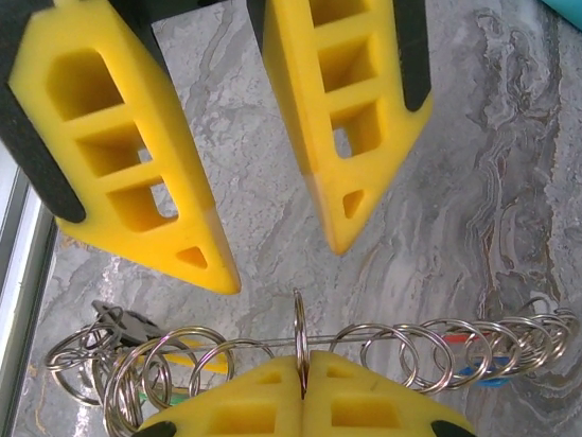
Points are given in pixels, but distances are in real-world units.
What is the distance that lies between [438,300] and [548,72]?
0.20 meters

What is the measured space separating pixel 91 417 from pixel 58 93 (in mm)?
197

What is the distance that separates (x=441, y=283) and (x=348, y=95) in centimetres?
19.8

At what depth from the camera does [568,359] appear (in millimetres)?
241

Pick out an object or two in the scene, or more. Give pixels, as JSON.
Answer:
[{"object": "thin silvery wire keyring", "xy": [260, 343]}]

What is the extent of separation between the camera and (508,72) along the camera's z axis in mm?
298

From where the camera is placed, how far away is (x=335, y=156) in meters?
0.08

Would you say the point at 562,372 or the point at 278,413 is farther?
the point at 562,372

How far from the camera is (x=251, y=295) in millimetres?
237

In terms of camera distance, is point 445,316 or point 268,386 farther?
point 445,316

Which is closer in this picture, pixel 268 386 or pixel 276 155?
pixel 268 386

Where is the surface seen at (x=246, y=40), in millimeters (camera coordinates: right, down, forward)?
(-31, -123, 287)

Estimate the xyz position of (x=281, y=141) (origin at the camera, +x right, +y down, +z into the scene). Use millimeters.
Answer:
(-6, -49, 267)

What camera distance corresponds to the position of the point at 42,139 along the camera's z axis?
0.234ft

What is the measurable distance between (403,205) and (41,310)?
21.8 centimetres

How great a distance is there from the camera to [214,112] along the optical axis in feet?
0.88

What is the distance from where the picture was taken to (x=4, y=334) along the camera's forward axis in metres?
0.22

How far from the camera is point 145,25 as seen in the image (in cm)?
10.8
